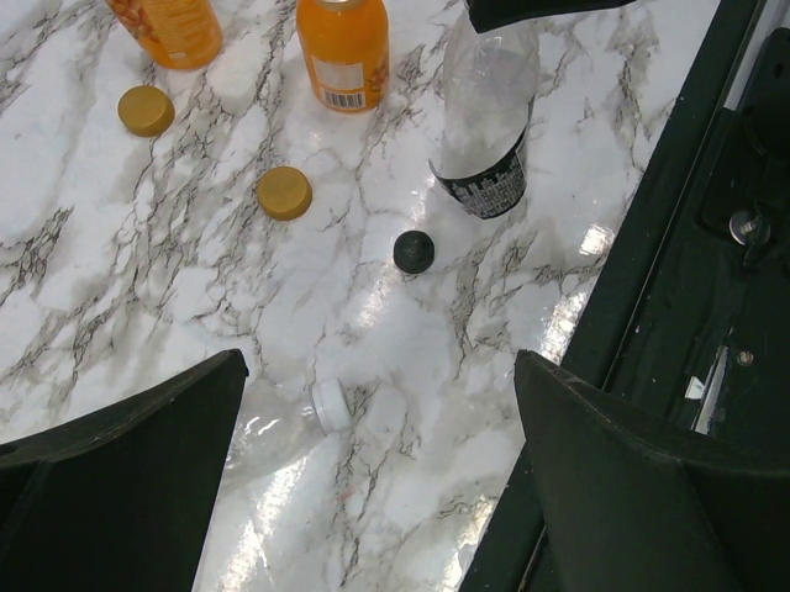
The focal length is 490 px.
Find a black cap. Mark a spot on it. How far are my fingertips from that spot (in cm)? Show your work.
Where the fingertips would meet: pixel (377, 362), depth: about 14.9 cm
Black cap: pixel (415, 252), depth: about 34.4 cm
Forward = object depth - fingertip depth = 34.4 - 14.9 = 19.5 cm
Right of the fingertips: about 1.8 cm
Down from the fingertips: about -5.4 cm
Total distance = sqrt(forward^2 + right^2 + down^2) = sqrt(19.5^2 + 1.8^2 + (-5.4)^2) = 20.3 cm
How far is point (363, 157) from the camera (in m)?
0.375
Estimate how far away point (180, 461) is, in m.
0.108
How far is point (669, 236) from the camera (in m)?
0.363
